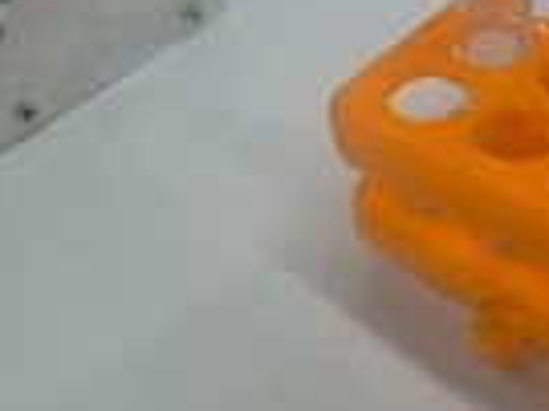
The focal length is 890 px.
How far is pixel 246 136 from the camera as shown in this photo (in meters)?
0.274

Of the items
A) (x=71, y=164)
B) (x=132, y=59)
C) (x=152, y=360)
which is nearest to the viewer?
(x=152, y=360)

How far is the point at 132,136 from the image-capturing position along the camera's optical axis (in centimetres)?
28.5

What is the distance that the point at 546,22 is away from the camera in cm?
20.5

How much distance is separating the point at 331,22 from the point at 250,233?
103 mm

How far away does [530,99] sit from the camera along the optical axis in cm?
18.5

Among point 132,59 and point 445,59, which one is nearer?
point 445,59

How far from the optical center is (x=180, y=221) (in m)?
0.252

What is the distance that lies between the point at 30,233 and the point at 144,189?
1.41 inches

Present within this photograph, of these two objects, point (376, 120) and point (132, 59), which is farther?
point (132, 59)

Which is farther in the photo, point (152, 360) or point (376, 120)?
point (152, 360)

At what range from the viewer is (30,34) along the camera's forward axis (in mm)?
281

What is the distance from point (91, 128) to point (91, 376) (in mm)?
103

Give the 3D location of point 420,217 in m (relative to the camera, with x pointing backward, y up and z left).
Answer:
(-0.197, -0.003, -0.032)

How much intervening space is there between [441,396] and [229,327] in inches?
2.20

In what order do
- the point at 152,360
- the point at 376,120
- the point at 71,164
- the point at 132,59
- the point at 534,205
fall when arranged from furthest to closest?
the point at 132,59 → the point at 71,164 → the point at 152,360 → the point at 376,120 → the point at 534,205

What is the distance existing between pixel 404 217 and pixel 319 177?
0.058 metres

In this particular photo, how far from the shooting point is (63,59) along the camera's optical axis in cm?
29.2

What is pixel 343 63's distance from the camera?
29.4 cm

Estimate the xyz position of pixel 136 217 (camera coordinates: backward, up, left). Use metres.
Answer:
(-0.256, -0.004, 0.040)

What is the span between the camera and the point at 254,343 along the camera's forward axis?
0.214 meters

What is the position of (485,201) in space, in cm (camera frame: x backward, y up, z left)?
(-17.1, 0.1, -4.1)
